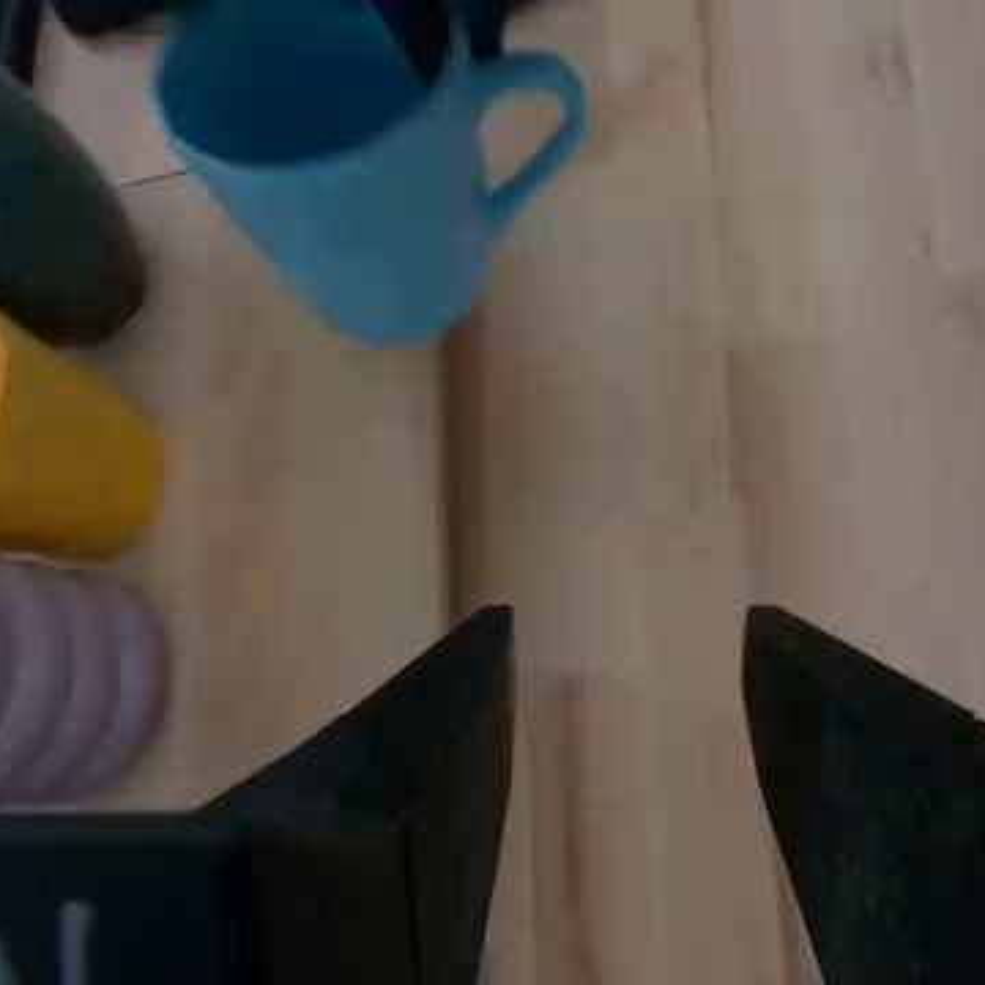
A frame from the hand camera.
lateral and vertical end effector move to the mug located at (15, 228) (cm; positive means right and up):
[-20.7, +4.0]
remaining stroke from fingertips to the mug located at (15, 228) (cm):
23.1
